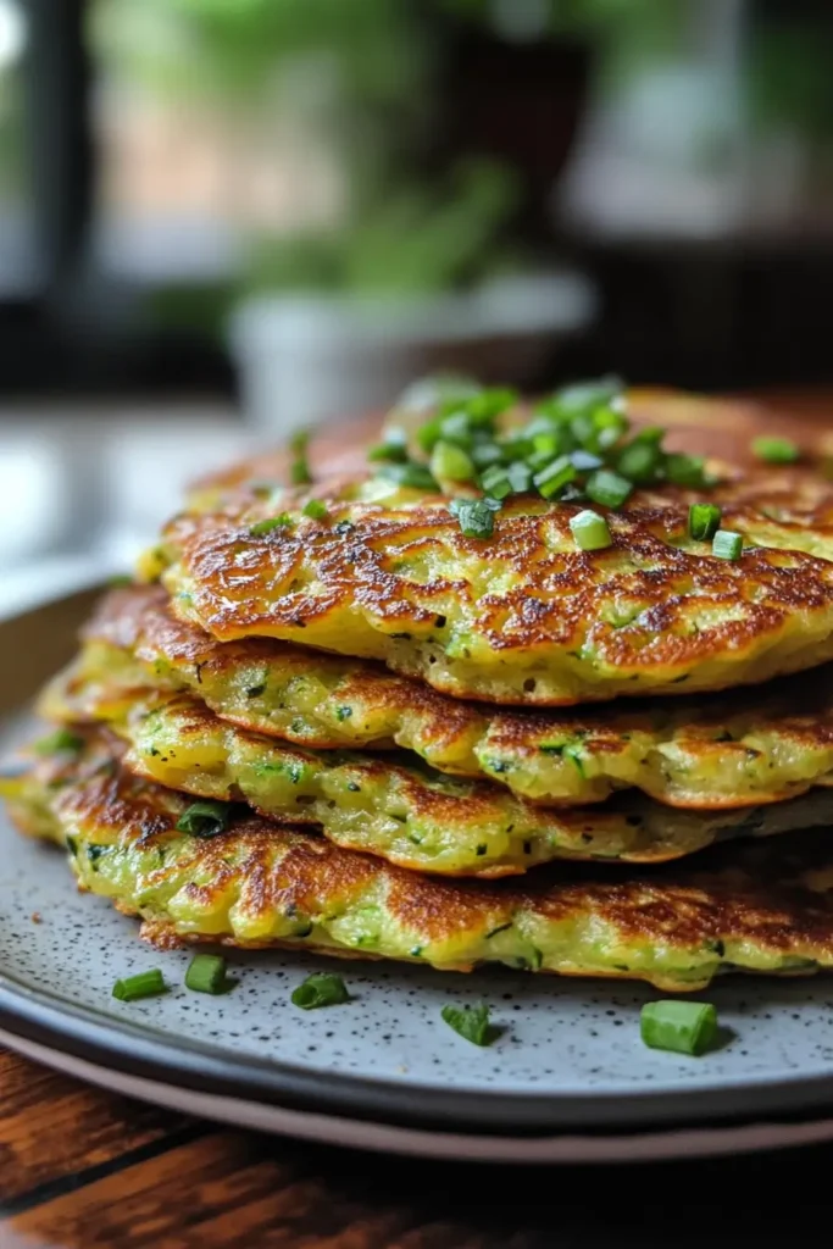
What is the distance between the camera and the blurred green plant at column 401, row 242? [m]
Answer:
Looks like 0.766 m.
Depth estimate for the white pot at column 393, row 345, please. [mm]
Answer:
Roughly 701 mm.
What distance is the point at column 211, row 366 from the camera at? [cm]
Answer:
Roughly 87.2 cm from the viewpoint.
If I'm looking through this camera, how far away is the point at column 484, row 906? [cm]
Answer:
Close to 37.7 cm.
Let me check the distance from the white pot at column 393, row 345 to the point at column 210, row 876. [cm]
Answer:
Approximately 35.4 cm.
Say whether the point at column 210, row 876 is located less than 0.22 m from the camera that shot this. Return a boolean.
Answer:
False
